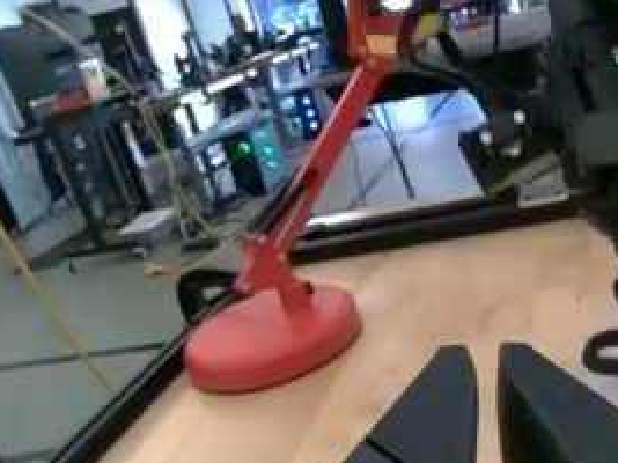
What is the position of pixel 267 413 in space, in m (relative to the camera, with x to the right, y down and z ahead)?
(-0.028, 0.133, 0.557)

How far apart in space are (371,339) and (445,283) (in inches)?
4.07

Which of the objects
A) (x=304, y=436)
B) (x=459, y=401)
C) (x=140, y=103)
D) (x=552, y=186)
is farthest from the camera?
(x=140, y=103)

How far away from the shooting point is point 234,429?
0.55 metres

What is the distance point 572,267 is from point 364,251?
0.881 ft

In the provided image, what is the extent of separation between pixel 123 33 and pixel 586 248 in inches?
176.21

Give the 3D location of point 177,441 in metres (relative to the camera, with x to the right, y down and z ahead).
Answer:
(-0.093, 0.152, 0.559)

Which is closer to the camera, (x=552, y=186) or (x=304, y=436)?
(x=304, y=436)

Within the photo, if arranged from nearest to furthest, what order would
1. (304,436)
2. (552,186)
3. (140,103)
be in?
1. (304,436)
2. (552,186)
3. (140,103)

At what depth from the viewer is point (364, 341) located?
24.47 inches

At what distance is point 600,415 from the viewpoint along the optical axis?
7.7 centimetres

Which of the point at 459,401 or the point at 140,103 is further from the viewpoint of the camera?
the point at 140,103

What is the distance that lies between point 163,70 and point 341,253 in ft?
14.38

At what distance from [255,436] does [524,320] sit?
0.712ft

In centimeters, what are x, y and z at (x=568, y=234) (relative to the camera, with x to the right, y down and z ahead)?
(25.0, 0.3, 69.7)

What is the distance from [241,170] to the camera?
4.78 meters

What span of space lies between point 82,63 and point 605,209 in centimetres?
461.0

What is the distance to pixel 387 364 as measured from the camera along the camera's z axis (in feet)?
1.86

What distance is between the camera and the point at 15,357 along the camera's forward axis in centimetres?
341.3

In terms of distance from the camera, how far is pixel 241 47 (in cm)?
491.1

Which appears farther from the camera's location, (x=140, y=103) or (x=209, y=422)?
(x=140, y=103)

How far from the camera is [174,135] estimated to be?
4.63 metres

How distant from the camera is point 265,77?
4831 millimetres
